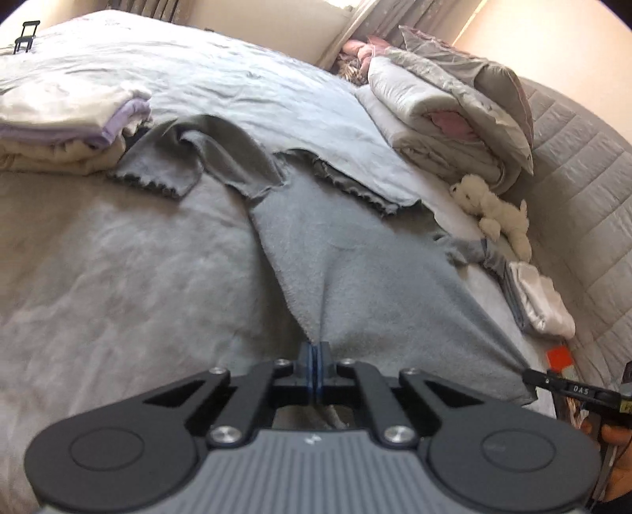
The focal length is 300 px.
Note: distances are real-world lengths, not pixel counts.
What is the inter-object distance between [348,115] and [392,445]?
99.0cm

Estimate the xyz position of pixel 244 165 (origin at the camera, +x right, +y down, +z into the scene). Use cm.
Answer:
(-9.2, -15.3, 37.6)

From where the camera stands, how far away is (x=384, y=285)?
330mm

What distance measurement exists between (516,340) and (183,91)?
82.7 centimetres

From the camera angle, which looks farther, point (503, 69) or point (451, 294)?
point (503, 69)

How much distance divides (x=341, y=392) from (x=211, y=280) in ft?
0.630

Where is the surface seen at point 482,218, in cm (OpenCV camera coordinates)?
(48.8, -17.0, 73.4)

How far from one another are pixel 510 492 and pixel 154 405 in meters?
0.093

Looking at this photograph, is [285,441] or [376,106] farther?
[376,106]

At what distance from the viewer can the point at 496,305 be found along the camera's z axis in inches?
20.03

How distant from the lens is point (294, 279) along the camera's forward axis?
278mm

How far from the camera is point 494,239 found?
710mm

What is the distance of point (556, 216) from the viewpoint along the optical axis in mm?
732

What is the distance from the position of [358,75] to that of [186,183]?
1.830 m

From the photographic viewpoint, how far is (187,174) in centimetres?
32.0

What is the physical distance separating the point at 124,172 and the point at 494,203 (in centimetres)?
86.3

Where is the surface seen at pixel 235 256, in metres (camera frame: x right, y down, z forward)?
(-0.075, -0.021, 0.283)

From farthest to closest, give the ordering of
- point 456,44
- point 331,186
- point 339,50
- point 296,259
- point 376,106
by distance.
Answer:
point 339,50, point 456,44, point 376,106, point 331,186, point 296,259

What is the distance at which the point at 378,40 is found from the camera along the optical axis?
168.0cm

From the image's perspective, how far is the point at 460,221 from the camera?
0.683 meters

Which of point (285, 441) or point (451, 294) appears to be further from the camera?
point (451, 294)

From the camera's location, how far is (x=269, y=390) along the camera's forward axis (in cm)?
8.4

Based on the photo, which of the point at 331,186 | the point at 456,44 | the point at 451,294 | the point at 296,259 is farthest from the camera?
the point at 456,44
